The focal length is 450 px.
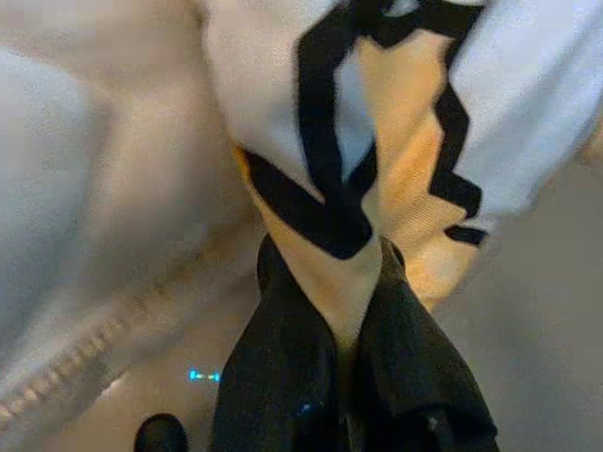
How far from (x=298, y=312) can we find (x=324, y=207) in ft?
0.05

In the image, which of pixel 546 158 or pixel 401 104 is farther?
pixel 546 158

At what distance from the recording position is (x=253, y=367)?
0.196 ft

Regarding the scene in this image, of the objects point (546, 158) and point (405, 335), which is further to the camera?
point (546, 158)

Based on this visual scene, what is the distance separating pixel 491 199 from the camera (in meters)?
0.12

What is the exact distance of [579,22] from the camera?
105 millimetres

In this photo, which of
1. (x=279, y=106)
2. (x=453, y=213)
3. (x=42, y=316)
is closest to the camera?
(x=279, y=106)

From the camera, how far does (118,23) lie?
0.07 meters

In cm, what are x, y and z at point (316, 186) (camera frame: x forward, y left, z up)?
(5.9, -0.2, 0.5)

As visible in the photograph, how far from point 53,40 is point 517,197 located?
11.7 cm

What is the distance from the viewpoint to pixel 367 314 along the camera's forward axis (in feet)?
0.21

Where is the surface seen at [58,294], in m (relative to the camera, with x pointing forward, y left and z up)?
(0.087, 0.047, -0.013)

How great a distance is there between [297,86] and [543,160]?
0.10 metres

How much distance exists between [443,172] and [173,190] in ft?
0.20

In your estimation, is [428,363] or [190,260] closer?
[428,363]

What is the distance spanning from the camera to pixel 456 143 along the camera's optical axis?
0.10 m

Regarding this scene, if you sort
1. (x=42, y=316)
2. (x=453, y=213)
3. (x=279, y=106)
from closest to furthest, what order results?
(x=279, y=106) → (x=42, y=316) → (x=453, y=213)

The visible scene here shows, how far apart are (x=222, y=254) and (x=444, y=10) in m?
0.07

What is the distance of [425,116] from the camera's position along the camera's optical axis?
3.87 inches

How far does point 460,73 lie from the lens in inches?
3.79

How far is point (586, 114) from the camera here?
125 mm

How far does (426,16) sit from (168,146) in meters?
0.06

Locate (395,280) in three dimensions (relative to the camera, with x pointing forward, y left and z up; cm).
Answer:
(6.8, -1.4, -0.8)
